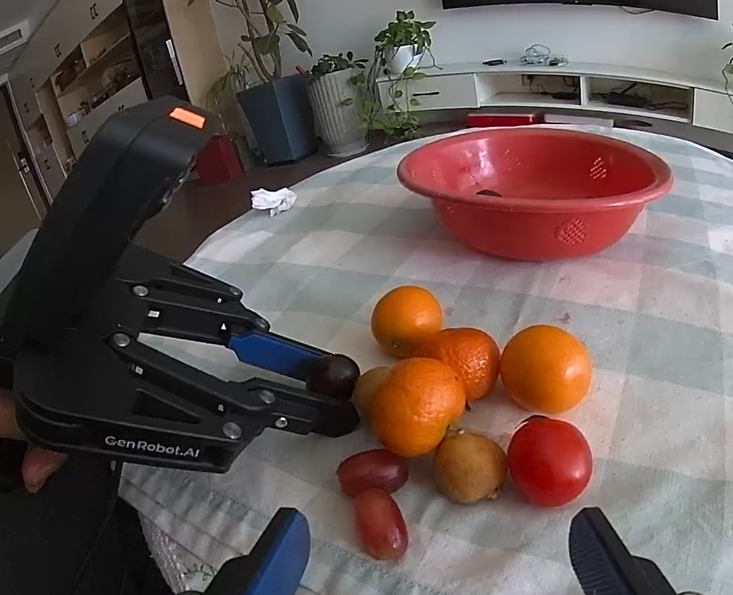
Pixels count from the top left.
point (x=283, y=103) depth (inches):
96
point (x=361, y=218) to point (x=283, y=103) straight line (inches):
93
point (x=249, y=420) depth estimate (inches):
6
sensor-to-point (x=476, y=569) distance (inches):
5
